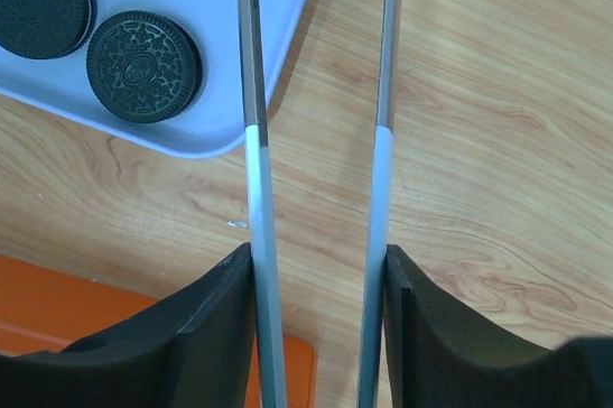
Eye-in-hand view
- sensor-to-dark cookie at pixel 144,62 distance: 200 mm.
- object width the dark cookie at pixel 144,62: 47 mm.
